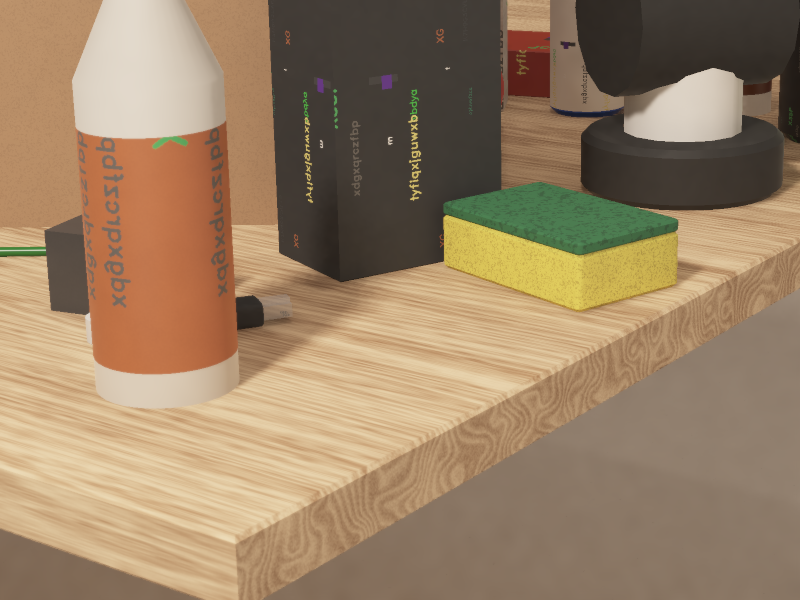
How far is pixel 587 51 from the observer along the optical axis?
1.077 m

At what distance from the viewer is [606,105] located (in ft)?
4.192

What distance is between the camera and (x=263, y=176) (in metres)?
1.022

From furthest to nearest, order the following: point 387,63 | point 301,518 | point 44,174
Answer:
1. point 44,174
2. point 387,63
3. point 301,518

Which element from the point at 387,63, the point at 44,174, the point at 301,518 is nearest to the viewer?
the point at 301,518

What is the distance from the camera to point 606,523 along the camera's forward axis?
233.5 cm

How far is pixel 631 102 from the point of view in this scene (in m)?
1.063

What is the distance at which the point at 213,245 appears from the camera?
2.461 ft

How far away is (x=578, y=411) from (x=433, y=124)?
18.8 centimetres

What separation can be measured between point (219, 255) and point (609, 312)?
8.17 inches

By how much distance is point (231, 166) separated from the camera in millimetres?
1021

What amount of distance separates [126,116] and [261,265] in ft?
0.791

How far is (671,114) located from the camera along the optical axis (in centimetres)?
104.5

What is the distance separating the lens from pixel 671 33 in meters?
1.011

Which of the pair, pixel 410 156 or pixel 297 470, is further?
pixel 410 156

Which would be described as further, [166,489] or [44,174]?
[44,174]

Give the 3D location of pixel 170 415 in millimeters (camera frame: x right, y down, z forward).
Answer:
(-94, 47, 751)

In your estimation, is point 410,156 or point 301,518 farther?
point 410,156

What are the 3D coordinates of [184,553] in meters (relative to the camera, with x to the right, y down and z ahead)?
(-0.077, 0.091, 0.654)

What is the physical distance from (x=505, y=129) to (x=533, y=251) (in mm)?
382

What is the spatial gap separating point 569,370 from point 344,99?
0.616 ft

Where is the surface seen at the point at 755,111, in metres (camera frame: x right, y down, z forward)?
(0.247, -0.131, 1.274)

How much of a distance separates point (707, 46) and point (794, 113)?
0.180 metres
